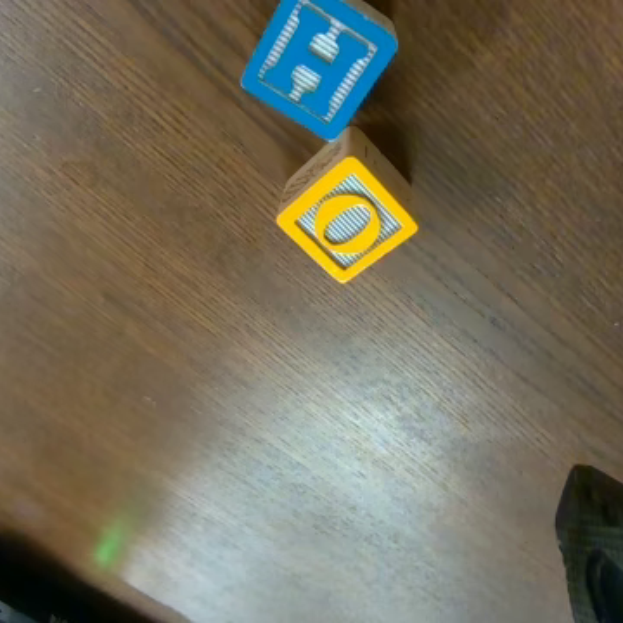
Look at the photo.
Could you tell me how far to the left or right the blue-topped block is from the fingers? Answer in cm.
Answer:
Right 2.1 centimeters.
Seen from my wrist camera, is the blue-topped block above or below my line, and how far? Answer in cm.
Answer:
Up 7.1 centimeters.
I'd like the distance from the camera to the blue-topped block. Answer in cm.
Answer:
Approximately 13.7 centimeters.
